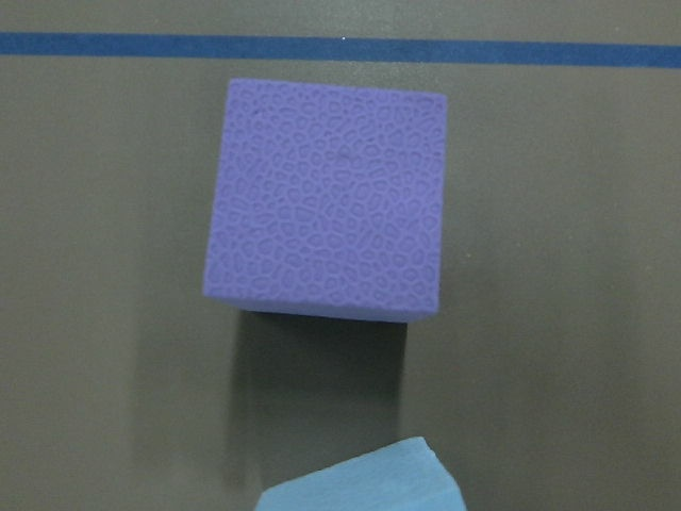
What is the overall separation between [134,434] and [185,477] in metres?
0.024

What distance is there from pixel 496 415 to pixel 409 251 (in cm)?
8.9

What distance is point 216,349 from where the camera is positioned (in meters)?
0.185

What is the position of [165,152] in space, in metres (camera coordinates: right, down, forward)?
(-0.070, -0.040, 0.197)

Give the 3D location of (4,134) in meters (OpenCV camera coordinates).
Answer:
(-0.136, -0.048, 0.198)

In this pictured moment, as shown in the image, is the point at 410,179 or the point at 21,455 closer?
the point at 410,179

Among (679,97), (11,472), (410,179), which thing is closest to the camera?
(410,179)

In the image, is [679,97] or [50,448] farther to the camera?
[679,97]

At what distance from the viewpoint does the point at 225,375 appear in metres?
0.183

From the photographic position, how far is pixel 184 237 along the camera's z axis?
19.1cm

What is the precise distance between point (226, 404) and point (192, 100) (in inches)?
4.76

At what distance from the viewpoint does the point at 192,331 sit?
0.609ft

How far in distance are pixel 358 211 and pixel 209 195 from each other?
8.6cm

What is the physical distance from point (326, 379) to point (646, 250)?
133 millimetres

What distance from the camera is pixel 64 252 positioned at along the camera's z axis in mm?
191

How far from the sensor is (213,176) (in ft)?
0.641

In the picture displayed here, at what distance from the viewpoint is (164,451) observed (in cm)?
17.9

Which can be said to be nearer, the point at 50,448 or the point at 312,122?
the point at 312,122

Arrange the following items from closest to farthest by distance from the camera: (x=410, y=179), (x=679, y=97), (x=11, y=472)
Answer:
(x=410, y=179), (x=11, y=472), (x=679, y=97)

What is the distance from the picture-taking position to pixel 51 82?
202 mm

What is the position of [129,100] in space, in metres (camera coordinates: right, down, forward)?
(-0.086, -0.063, 0.200)

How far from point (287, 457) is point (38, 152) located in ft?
0.508

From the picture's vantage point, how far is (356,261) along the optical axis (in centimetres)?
12.9
